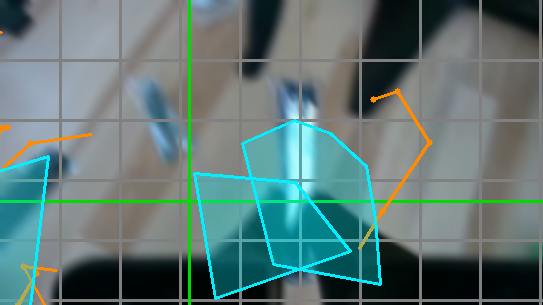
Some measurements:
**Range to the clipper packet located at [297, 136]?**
11.1 centimeters

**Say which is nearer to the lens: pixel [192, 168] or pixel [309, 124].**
pixel [309, 124]

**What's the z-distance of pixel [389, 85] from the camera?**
8.2 centimeters

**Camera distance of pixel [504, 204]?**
26.3 centimeters

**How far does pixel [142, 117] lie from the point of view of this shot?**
26.5 centimeters

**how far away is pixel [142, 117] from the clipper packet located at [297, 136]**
20.7 centimeters

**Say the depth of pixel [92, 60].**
27.7 centimeters

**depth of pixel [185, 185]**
25.1 centimeters

